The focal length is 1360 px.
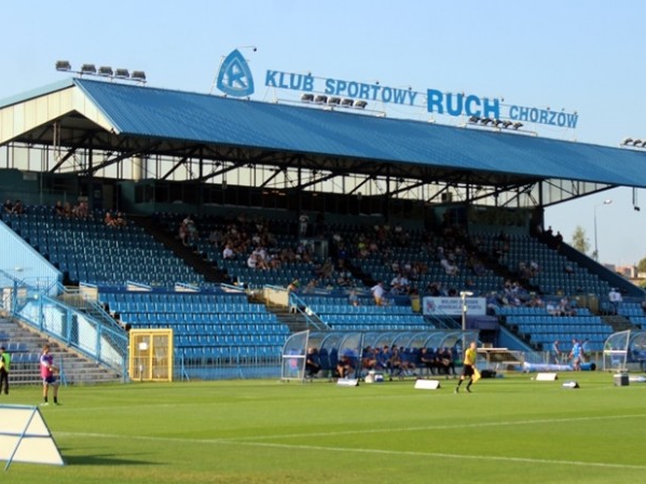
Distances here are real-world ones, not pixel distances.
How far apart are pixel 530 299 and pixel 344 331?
25.1 metres

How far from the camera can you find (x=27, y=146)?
223 feet

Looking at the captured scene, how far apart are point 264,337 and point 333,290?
9575mm

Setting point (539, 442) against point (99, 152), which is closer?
point (539, 442)

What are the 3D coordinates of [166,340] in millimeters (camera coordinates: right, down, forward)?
(-6149, 3861, 53471)

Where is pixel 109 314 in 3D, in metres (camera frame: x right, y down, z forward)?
(-8.84, 2.99, 56.36)

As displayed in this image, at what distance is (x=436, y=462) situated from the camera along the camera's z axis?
2010 cm

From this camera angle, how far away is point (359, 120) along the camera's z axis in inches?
2850

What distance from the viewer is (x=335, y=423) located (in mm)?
28837

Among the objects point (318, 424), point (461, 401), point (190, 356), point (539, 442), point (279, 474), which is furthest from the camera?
point (190, 356)

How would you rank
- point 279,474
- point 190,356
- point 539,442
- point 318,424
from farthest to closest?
1. point 190,356
2. point 318,424
3. point 539,442
4. point 279,474

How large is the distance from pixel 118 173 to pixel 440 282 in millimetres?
18847

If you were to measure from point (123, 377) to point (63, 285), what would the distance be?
8966 millimetres

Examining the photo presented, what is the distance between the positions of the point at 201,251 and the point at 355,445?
46.2 meters

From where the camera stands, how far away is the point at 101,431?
26694mm

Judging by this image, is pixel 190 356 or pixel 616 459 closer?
pixel 616 459

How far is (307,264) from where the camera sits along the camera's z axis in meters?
72.2

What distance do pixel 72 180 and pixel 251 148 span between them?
39.1 ft

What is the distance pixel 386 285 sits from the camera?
73.9 metres

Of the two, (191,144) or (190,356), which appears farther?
(191,144)

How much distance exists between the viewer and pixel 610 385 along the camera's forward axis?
155ft

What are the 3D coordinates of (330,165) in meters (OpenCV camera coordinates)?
(0.43, -4.34, 76.80)

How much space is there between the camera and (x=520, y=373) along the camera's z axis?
205ft
